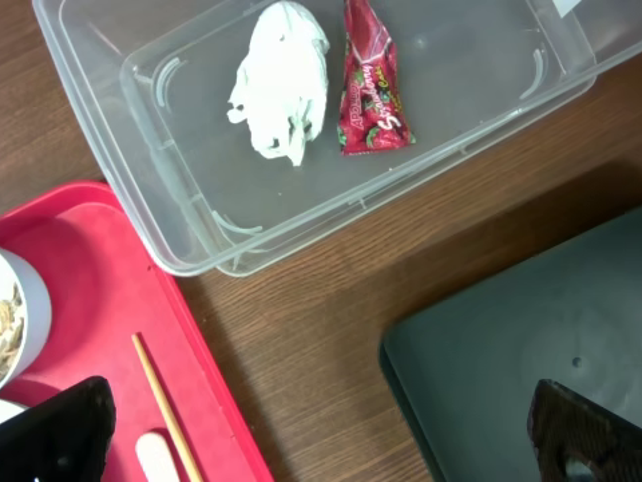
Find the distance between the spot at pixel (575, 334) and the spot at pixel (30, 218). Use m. Somewhere around 0.411m.
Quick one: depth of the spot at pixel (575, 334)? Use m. Looks like 0.318m.
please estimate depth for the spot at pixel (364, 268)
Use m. I'd say 0.323m.
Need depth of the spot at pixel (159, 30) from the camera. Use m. 0.320m from the camera.
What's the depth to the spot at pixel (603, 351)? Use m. It's 0.317m away.
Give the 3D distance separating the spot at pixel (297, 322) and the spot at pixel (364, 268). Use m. ~0.063m
